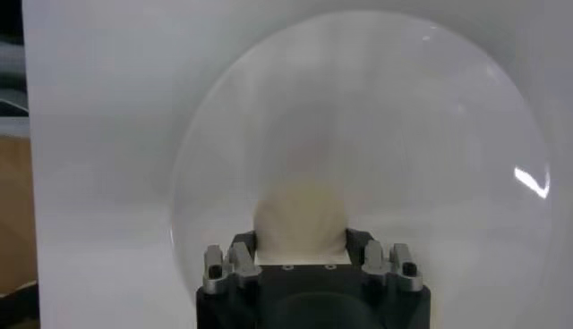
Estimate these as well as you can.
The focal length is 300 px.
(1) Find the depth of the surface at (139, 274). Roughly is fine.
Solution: 24 cm
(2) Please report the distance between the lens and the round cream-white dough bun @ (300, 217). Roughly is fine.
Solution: 23 cm
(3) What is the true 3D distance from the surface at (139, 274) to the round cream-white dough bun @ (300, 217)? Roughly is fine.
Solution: 14 cm
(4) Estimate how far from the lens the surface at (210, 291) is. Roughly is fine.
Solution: 14 cm
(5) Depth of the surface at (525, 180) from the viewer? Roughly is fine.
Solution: 25 cm
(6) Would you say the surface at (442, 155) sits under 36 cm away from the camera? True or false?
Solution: true
